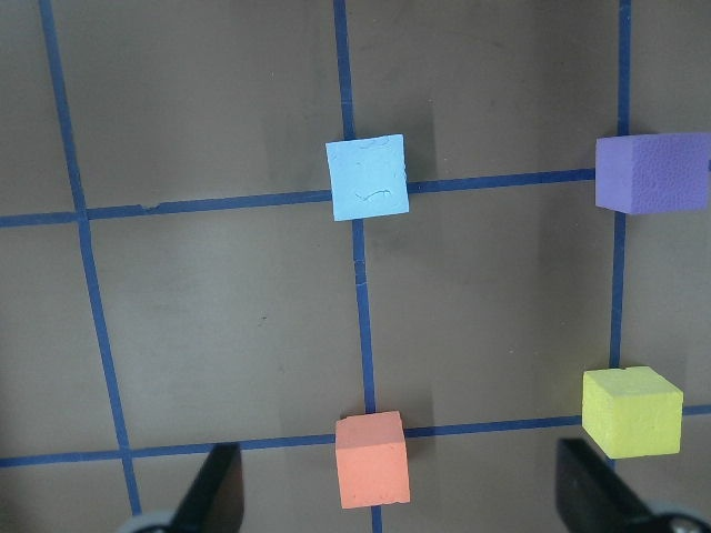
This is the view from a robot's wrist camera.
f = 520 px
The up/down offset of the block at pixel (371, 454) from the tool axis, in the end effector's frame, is 13.7 centimetres down.
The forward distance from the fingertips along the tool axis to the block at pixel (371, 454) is 27.5 centimetres.
